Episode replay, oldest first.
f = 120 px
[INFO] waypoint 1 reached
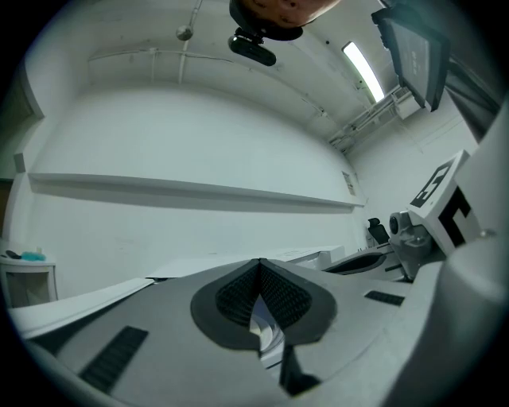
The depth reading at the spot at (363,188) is 2.25 m.
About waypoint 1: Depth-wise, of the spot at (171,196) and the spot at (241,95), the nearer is the spot at (171,196).
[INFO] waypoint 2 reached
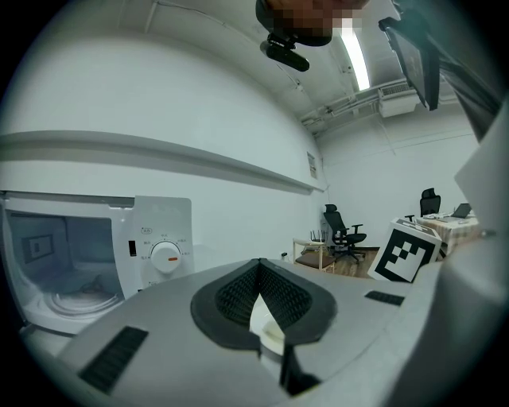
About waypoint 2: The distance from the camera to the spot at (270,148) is 1.32 m.
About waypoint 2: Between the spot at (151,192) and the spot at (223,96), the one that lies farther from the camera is the spot at (223,96).
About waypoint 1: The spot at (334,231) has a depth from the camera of 1.51 m.
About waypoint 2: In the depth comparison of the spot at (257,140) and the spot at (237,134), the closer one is the spot at (237,134).
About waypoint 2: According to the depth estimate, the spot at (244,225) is 1.12 m from the camera.
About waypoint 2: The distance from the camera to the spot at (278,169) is 1.37 m.
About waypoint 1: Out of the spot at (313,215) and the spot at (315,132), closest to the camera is the spot at (313,215).
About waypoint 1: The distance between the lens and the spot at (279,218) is 1.14 m.
